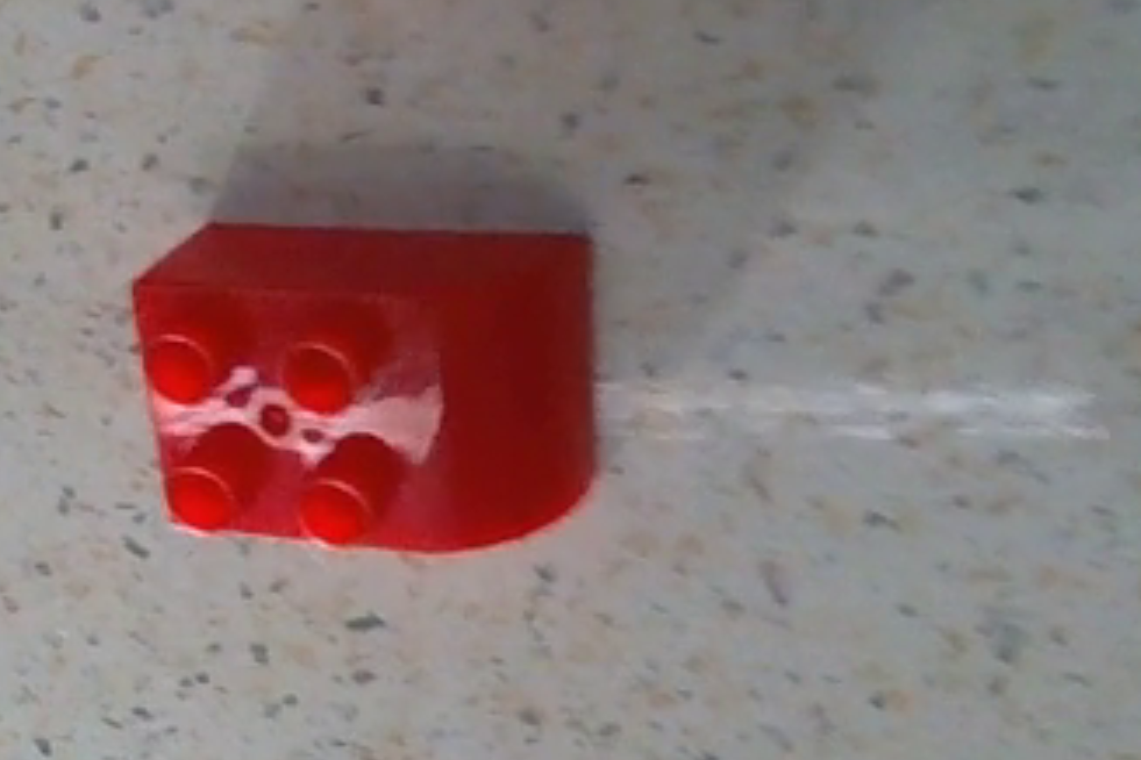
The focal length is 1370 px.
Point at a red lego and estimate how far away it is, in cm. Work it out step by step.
Pixel: (361, 388)
Opposite edges: (148, 383), (591, 396)
Size in the image = sqrt((591 - 148)^2 + (396 - 383)^2) = 443 px
True size ≈ 4.9 cm
Distance = focal length * true size / size in the image = 1370 * 4.9 / 443 = 15.2 cm
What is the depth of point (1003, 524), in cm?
15.1
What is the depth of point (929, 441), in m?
0.149
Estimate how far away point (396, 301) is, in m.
0.140
